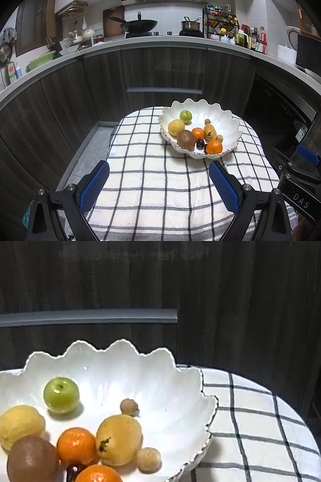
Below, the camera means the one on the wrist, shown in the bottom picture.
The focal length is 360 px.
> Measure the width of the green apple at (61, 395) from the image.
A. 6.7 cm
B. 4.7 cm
B. 4.7 cm
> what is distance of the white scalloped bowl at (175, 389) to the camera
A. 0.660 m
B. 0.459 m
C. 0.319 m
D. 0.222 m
B. 0.459 m
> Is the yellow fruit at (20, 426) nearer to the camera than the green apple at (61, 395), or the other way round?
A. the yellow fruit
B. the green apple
A. the yellow fruit
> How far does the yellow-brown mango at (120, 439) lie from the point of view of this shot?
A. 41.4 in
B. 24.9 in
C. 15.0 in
C. 15.0 in
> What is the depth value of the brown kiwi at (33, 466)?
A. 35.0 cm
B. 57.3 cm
A. 35.0 cm
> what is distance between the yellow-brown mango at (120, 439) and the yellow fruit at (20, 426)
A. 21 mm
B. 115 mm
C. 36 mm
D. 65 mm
B. 115 mm
